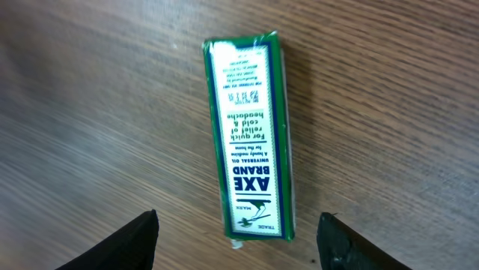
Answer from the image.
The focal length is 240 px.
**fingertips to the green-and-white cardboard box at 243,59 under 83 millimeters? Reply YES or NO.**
YES

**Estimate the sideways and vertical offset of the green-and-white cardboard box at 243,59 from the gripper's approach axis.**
right 3 millimeters, up 58 millimeters

